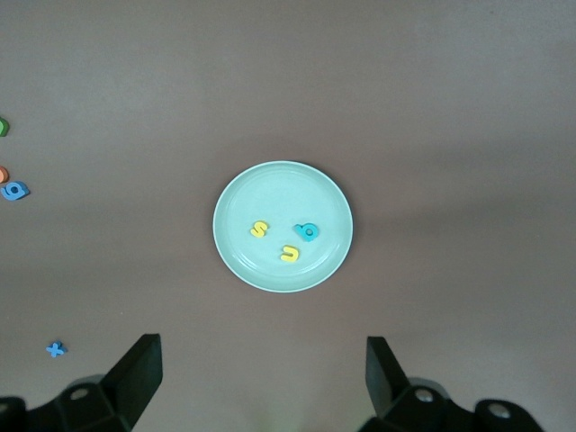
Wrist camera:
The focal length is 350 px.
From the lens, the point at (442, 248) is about 522 millimetres away.
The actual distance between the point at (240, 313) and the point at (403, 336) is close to 271 millimetres.
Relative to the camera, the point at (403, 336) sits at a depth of 571 millimetres.
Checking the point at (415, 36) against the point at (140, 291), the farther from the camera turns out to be the point at (140, 291).
